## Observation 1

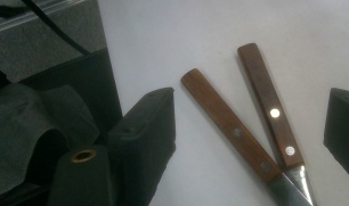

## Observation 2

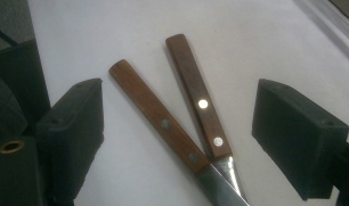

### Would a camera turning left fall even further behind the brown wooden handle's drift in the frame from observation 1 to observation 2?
no

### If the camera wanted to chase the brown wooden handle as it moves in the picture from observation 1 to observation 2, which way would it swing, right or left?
left

